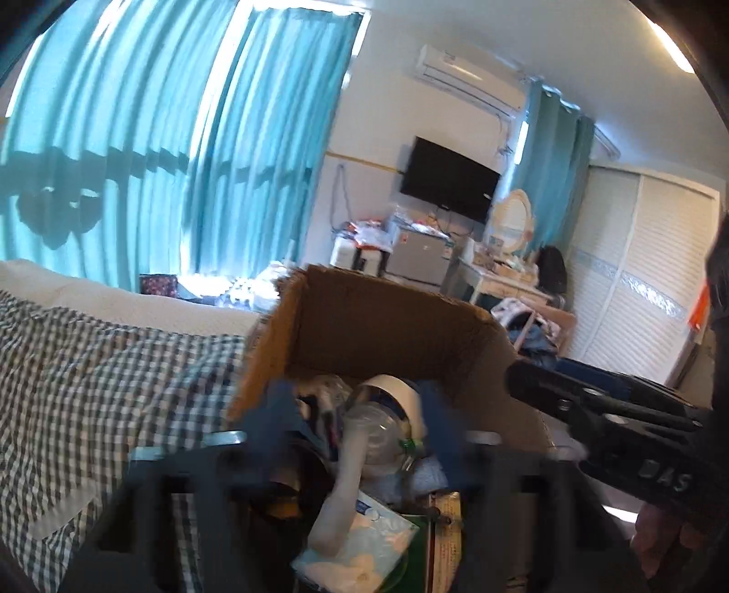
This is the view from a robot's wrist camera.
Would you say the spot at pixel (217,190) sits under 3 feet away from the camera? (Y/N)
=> N.
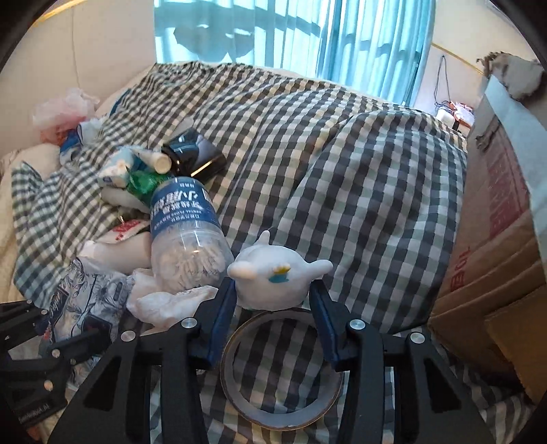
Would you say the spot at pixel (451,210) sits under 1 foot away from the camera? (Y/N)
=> Y.
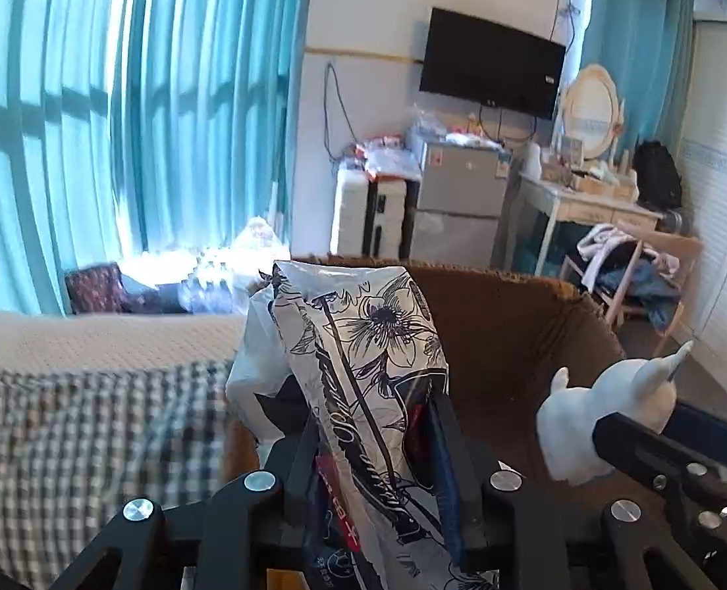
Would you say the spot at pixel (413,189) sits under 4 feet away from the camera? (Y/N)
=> N.
